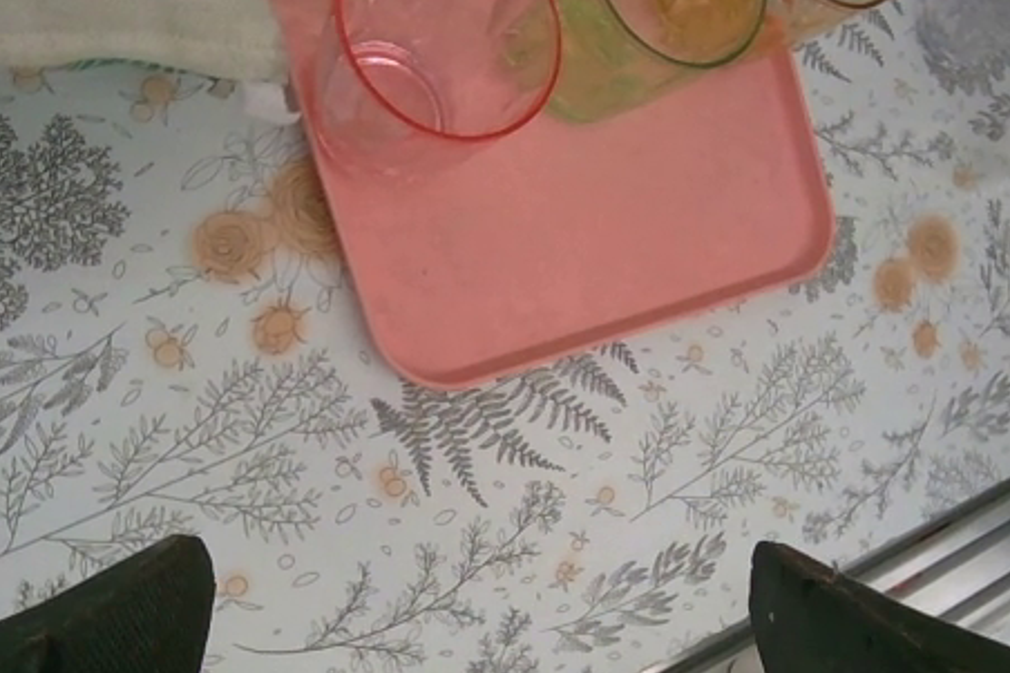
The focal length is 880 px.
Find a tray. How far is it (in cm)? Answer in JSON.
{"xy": [575, 238], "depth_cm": 41.9}
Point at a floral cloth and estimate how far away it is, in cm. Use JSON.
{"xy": [63, 332], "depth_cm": 33.6}
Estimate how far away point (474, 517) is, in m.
0.398
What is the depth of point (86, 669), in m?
0.102
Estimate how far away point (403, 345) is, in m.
0.384
